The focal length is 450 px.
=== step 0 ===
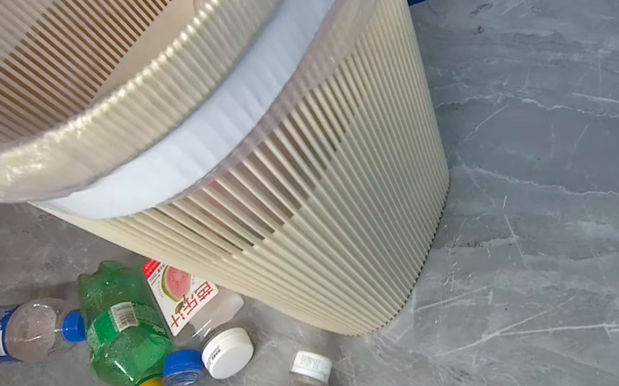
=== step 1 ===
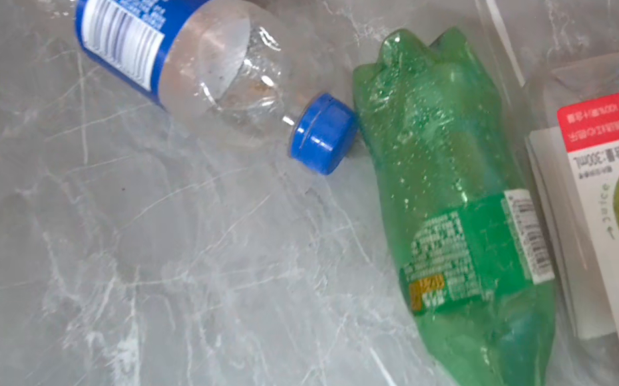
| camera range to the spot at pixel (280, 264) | 8.6 in |
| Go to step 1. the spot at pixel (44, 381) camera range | 9.2 in |
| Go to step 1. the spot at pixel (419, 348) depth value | 7.9 in |
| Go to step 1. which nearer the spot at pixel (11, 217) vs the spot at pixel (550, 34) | The spot at pixel (550, 34) |
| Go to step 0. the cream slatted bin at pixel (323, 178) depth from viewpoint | 9.1 in |
